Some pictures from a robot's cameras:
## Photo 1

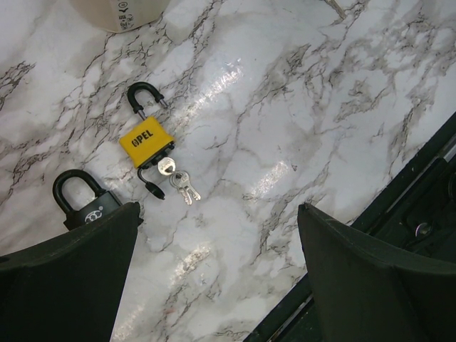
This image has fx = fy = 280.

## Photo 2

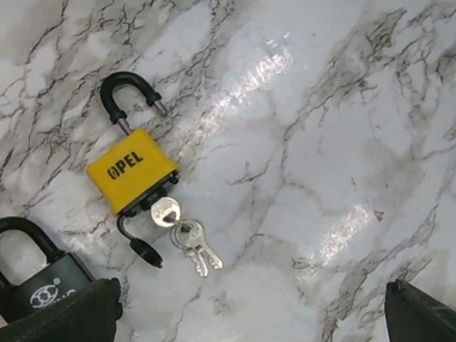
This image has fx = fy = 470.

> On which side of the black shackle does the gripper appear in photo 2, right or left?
right
